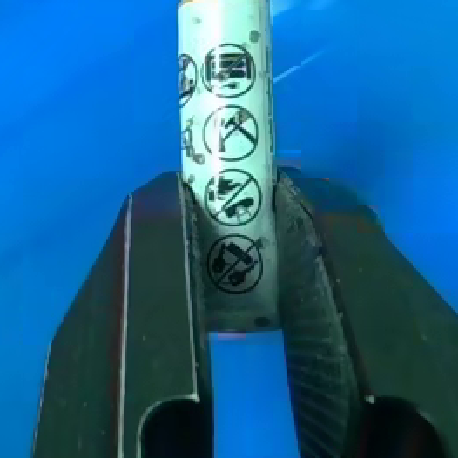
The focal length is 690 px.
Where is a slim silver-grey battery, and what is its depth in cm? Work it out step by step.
Position in the image: (229, 171)
Edges: (181, 161), (272, 158)
Apparent span = √((272 − 181)² + (161 − 158)²) = 91 px
Physical span ≈ 1.2 cm
Depth = focal length × physical span / apparent span = 690 × 1.2 / 91 = 9.1 cm
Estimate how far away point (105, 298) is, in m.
0.070
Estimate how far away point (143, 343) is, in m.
0.064
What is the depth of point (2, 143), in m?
0.157
